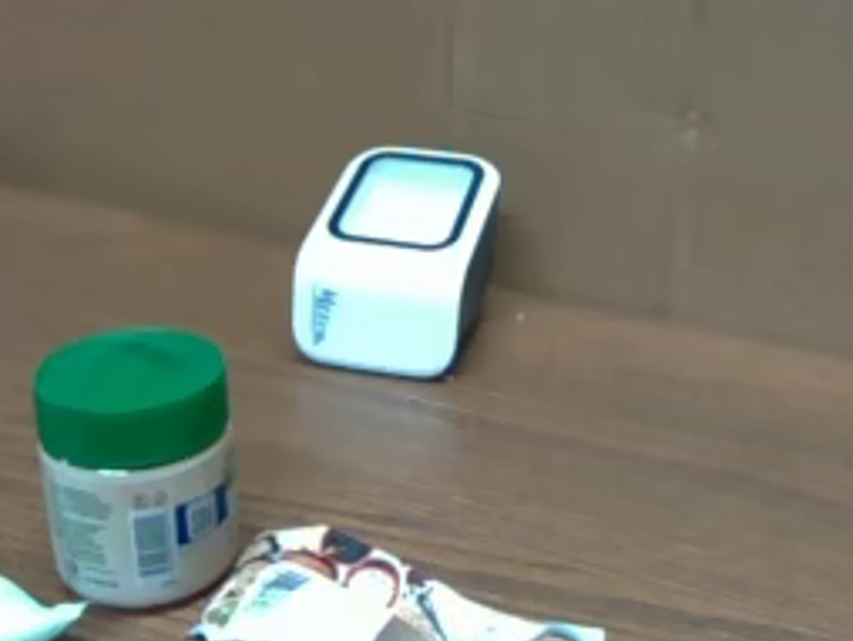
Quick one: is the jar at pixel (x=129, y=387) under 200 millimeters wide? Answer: Yes.
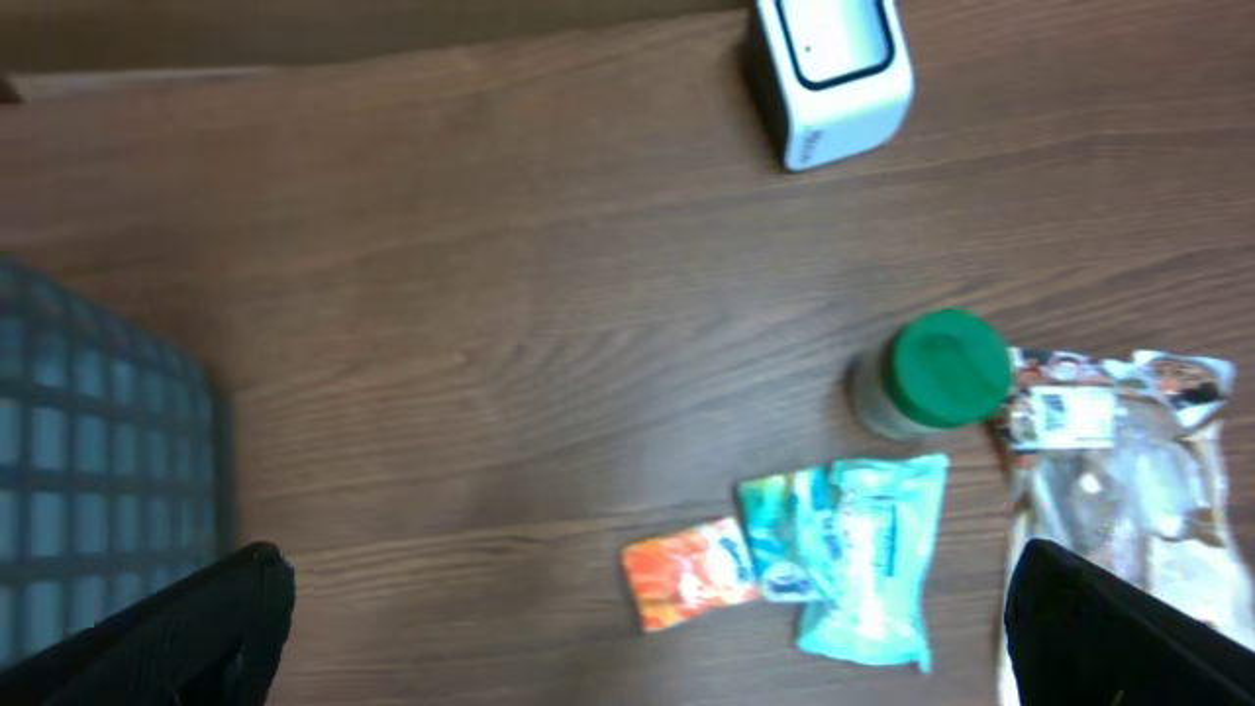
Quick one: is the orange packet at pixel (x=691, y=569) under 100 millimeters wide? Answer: Yes.
